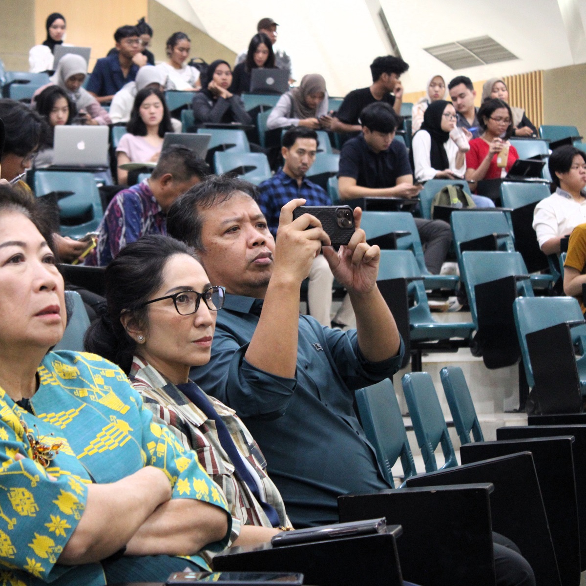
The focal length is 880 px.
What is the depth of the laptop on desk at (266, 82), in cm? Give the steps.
Opposite edges: (250, 81), (288, 81)
Real size: about 33.5 cm
Size in the image = 288 - 250 = 38 px
Depth = focal length * real size / size in the image = 880 * 33.5 / 38 = 775.8 cm
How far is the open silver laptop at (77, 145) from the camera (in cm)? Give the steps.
Opposite edges: (53, 145), (108, 145)
Real size: about 33.9 cm
Size in the image = 108 - 53 = 55 px
Depth = focal length * real size / size in the image = 880 * 33.9 / 55 = 542.4 cm
